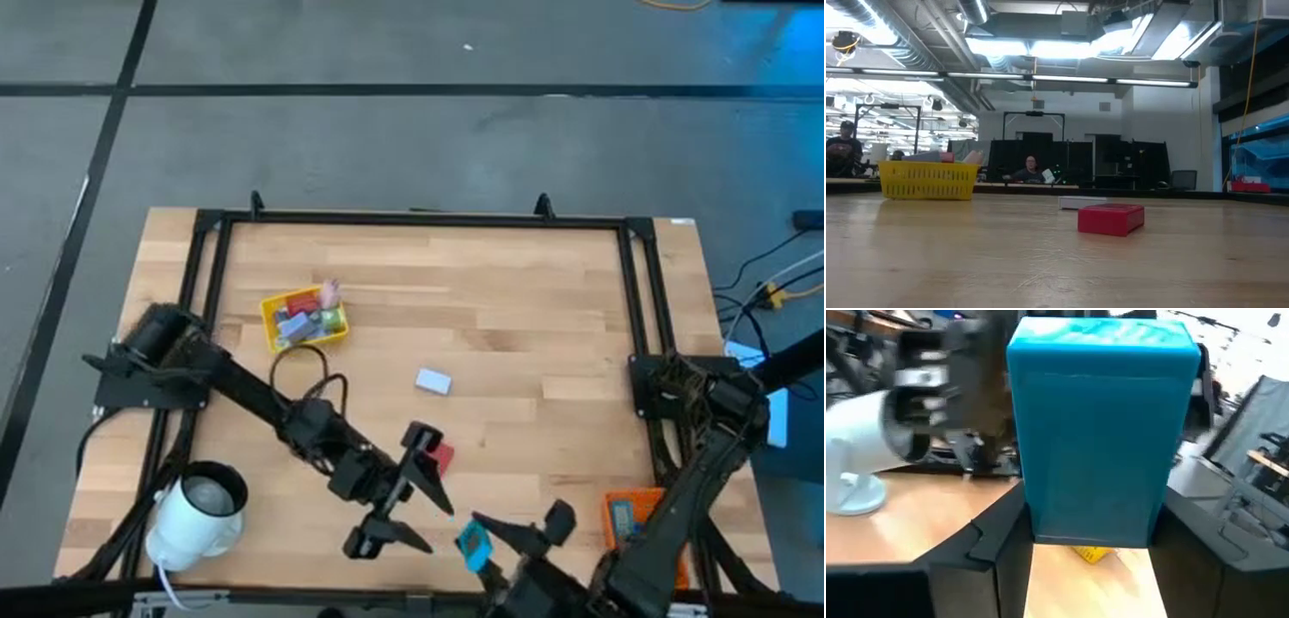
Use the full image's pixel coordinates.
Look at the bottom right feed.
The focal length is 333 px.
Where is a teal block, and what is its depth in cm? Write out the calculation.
Pixel: (1097, 430)
Edge pixels: (1018, 430), (1180, 434)
Apparent size = sqrt((1180 - 1018)**2 + (434 - 430)**2) = 162 px
Physical size ~ 3.9 cm
Depth = focal length * physical size / apparent size = 333 * 3.9 / 162 = 8.0 cm
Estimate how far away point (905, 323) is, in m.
1.70
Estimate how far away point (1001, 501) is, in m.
0.09
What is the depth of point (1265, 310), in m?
4.66
